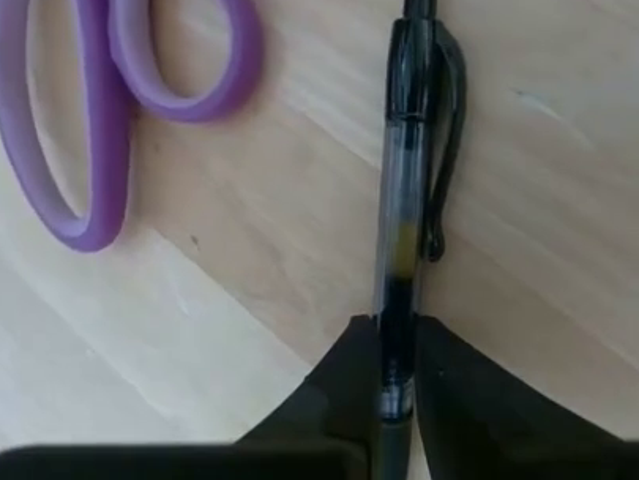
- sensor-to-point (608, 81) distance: 72 mm
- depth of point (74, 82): 106 mm
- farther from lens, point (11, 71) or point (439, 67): point (11, 71)
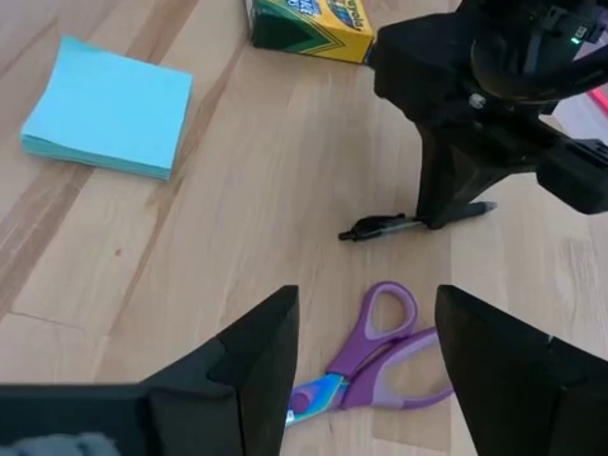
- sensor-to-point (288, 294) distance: 100 mm
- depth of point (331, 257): 258 mm
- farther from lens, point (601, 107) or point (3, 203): point (601, 107)
